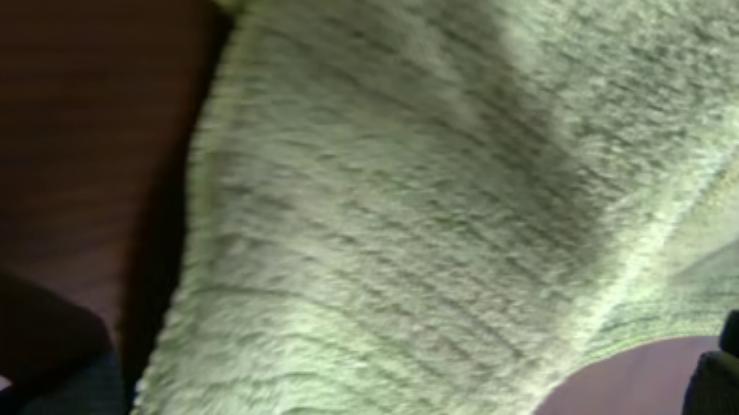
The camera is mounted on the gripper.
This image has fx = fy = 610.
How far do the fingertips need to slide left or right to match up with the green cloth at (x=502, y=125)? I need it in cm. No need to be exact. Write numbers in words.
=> Two centimetres to the right
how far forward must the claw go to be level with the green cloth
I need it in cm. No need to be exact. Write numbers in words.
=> Three centimetres
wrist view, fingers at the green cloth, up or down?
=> Up
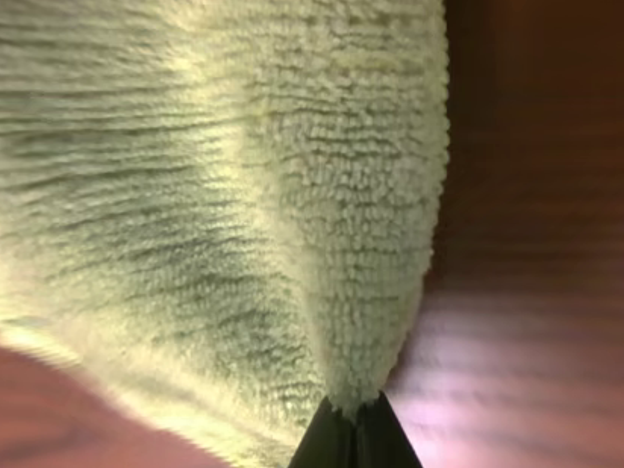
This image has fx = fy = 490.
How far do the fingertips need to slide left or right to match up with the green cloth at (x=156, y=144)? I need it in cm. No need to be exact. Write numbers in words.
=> Five centimetres to the left
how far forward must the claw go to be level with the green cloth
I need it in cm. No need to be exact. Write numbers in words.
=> Five centimetres
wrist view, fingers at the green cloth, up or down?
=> Up
